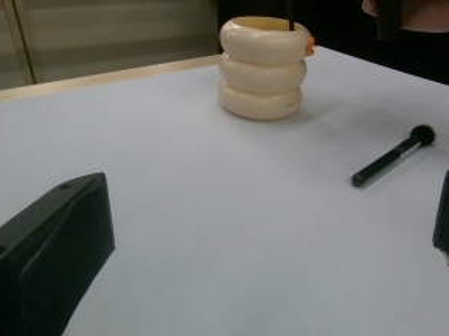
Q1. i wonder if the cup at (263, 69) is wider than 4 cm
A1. yes

